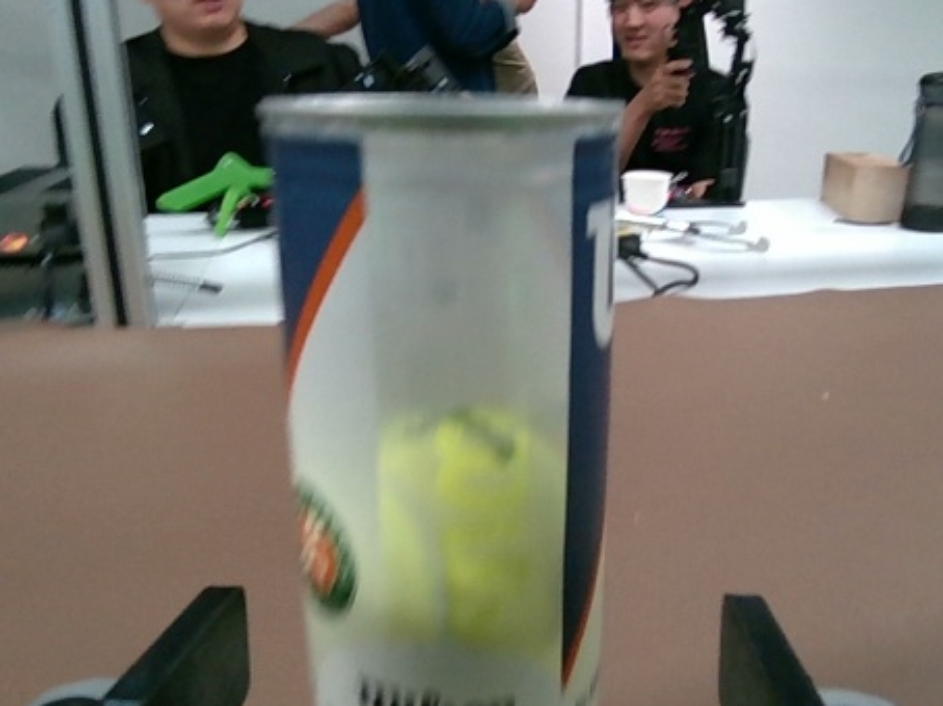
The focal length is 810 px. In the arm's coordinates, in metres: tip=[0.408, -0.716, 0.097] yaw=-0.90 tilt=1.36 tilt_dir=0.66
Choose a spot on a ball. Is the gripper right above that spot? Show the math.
Ball: pixel (457, 524)
Where the gripper would land: (485, 638)
Offset right in the image: about -0.006 m
Offset up in the image: about 0.002 m
Image right, in the arm's axes = (cos(yaw), sin(yaw)) = (cos(-0.90), sin(-0.90)) = (0.622, -0.783)
Image up, in the arm's axes = (-sin(yaw), cos(yaw)) = (0.783, 0.622)
Move = offset right * image right + offset up * image up = -0.006 * (0.622, -0.783) + 0.002 * (0.783, 0.622) = (-0.002, 0.006) m
Target = tip + move = (0.408, -0.716) + (-0.002, 0.006) = (0.406, -0.710) m
Length of the move = sqrt((-0.002)^2 + 0.006^2) = 0.006 m
Lined up (within 0.02 m)? 0.006 < 0.02, so yes
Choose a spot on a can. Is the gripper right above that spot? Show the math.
Can: pixel (449, 474)
Where the gripper would land: (485, 638)
Offset right in the image: about -0.007 m
Offset up in the image: about 0.002 m
Image right, in the arm's axes = (cos(yaw), sin(yaw)) = (cos(-0.90), sin(-0.90)) = (0.622, -0.783)
Image up, in the arm's axes = (-sin(yaw), cos(yaw)) = (0.783, 0.622)
Move = offset right * image right + offset up * image up = -0.007 * (0.622, -0.783) + 0.002 * (0.783, 0.622) = (-0.003, 0.007) m
Target = tip + move = (0.408, -0.716) + (-0.003, 0.007) = (0.405, -0.709) m
Length of the move = sqrt((-0.003)^2 + 0.007^2) = 0.008 m
Lined up (within 0.02 m)? 0.008 < 0.02, so yes
